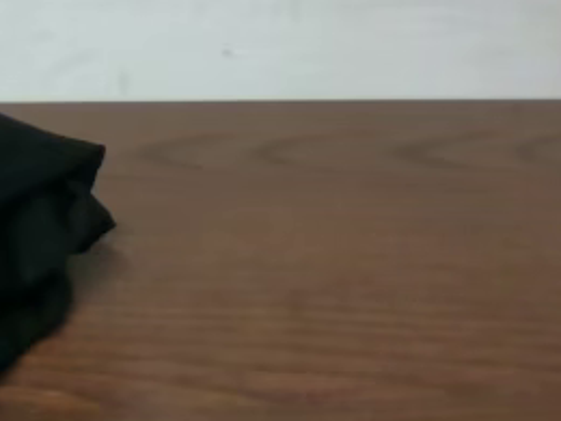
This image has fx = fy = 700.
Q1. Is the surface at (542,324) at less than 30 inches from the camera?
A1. yep

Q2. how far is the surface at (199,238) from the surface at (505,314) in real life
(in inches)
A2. 7.2

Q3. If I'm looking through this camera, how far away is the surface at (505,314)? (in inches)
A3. 15.2

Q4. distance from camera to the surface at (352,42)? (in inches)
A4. 23.8

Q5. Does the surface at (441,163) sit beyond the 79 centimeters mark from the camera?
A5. nope

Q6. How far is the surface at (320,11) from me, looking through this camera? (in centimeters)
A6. 58.7

